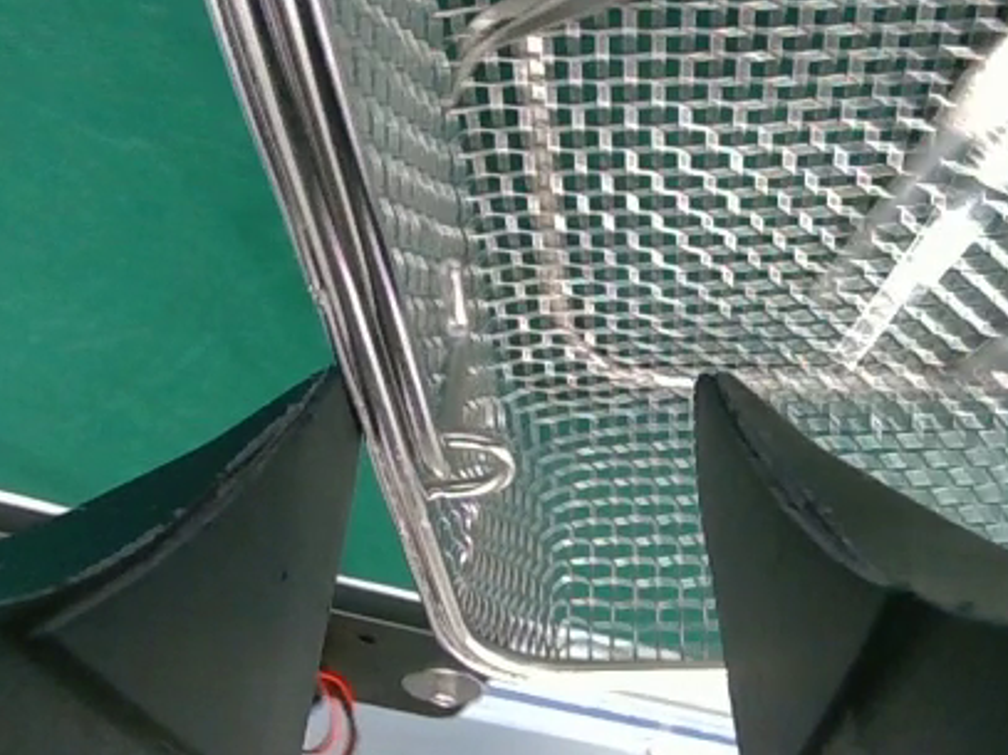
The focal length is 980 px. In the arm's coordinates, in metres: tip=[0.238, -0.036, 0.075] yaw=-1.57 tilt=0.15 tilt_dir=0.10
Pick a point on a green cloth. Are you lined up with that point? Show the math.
Green cloth: at (38, 276)
Where the gripper would land: (548, 165)
Error right in the image: about -0.116 m
Error up in the image: about -0.034 m
Image right, in the arm's axes = (cos(yaw), sin(yaw)) = (cos(-1.57), sin(-1.57)) = (0.001, -1.000)
Image up, in the arm's axes = (-sin(yaw), cos(yaw)) = (1.000, 0.001)
Move = error right * image right + error up * image up = -0.116 * (0.001, -1.000) + (-0.034) * (1.000, 0.001) = (-0.034, 0.116) m
Goal = tip + move = (0.238, -0.036) + (-0.034, 0.116) = (0.204, 0.080) m
Distance to move = sqrt((-0.034)^2 + 0.116^2) = 0.121 m
Lined up (within 0.02 m)? 0.121 >= 0.02, so no
